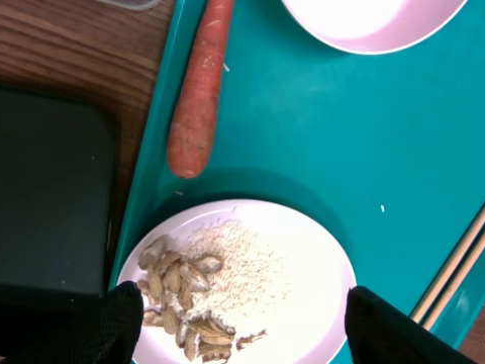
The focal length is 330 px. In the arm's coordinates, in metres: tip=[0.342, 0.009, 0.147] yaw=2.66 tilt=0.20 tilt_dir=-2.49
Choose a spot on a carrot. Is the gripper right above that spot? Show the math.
Carrot: at (191, 134)
Going straight down, the gripper lands at: (226, 172)
Gap right in the picture ≈ -0.023 m
Gap up in the picture ≈ 0.031 m
Picture right, in the arm's axes = (cos(yaw), sin(yaw)) = (cos(2.66), sin(2.66)) = (-0.886, 0.463)
Picture up, in the arm's axes = (-sin(yaw), cos(yaw)) = (-0.463, -0.886)
Move = gap right × picture right + gap up × picture up = -0.023 × (-0.886, 0.463) + 0.031 × (-0.463, -0.886) = (0.006, -0.038) m
Target = tip + move = (0.342, 0.009) + (0.006, -0.038) = (0.348, -0.029) m
Length of the move = √(0.006² + (-0.038)²) = 0.038 m
Lined up (within 0.02 m)? 0.038 ≥ 0.02, so no
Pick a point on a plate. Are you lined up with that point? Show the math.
Plate: at (306, 339)
Going straight down, the gripper lands at: (226, 172)
Gap right in the picture ≈ 0.068 m
Gap up in the picture ≈ -0.146 m
Picture right, in the arm's axes = (cos(yaw), sin(yaw)) = (cos(2.66), sin(2.66)) = (-0.886, 0.463)
Picture up, in the arm's axes = (-sin(yaw), cos(yaw)) = (-0.463, -0.886)
Move = gap right × picture right + gap up × picture up = 0.068 × (-0.886, 0.463) + (-0.146) × (-0.463, -0.886) = (0.007, 0.161) m
Target = tip + move = (0.342, 0.009) + (0.007, 0.161) = (0.349, 0.170) m
Length of the move = √(0.007² + 0.161²) = 0.161 m
Lined up (within 0.02 m)? 0.161 ≥ 0.02, so no
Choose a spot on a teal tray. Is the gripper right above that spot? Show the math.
Teal tray: at (398, 130)
Going straight down, the gripper lands at: (226, 172)
Gap right in the picture ≈ 0.126 m
Gap up in the picture ≈ 0.032 m
Picture right, in the arm's axes = (cos(yaw), sin(yaw)) = (cos(2.66), sin(2.66)) = (-0.886, 0.463)
Picture up, in the arm's axes = (-sin(yaw), cos(yaw)) = (-0.463, -0.886)
Move = gap right × picture right + gap up × picture up = 0.126 × (-0.886, 0.463) + 0.032 × (-0.463, -0.886) = (-0.126, 0.030) m
Target = tip + move = (0.342, 0.009) + (-0.126, 0.030) = (0.216, 0.039) m
Length of the move = √((-0.126)² + 0.030²) = 0.130 m
Lined up (within 0.02 m)? 0.130 ≥ 0.02, so no
